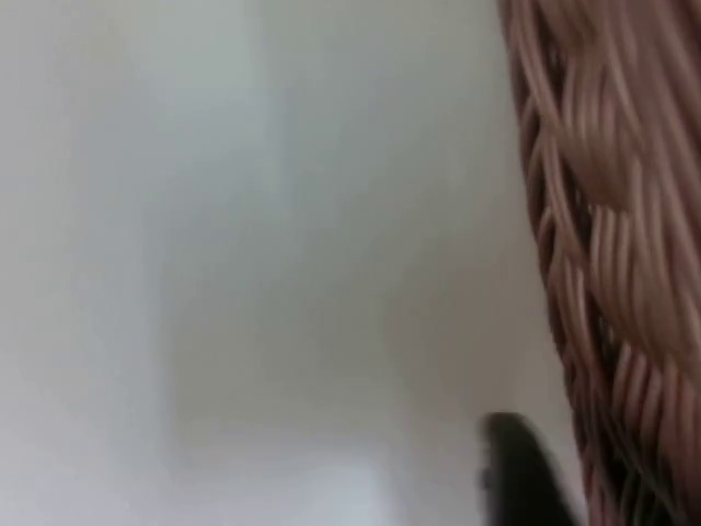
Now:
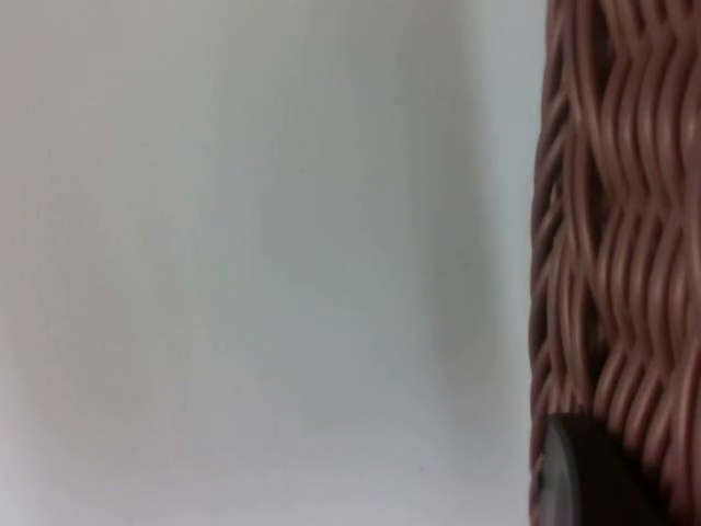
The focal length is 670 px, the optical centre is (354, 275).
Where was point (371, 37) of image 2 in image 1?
out of view
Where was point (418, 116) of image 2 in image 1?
out of view
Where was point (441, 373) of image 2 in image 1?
out of view
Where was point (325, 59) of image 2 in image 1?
out of view
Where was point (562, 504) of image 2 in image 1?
on the gripper
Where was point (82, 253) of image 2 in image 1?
[311, 249]
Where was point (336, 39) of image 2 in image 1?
out of view
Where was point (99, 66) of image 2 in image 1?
out of view
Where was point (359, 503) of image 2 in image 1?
out of view
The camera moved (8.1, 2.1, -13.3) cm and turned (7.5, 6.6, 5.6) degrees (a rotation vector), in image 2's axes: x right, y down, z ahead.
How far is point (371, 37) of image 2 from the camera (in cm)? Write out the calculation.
Same point in image 1: out of view, so can't triangulate
Depth: about 31.0 cm
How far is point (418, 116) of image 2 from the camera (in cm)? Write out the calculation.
Same point in image 1: out of view, so can't triangulate
Depth: about 31.9 cm
